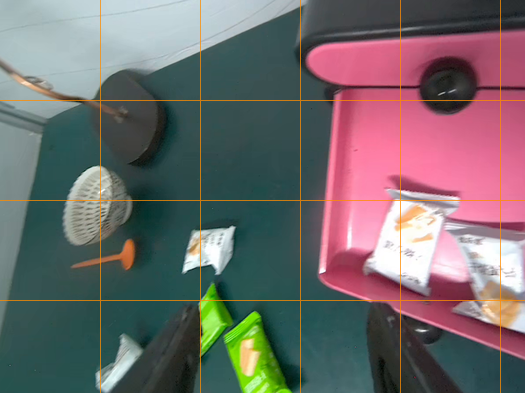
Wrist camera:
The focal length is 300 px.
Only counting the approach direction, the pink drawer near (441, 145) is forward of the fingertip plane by 16.2 centimeters.
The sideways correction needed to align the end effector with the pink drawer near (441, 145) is 13.5 centimeters right.
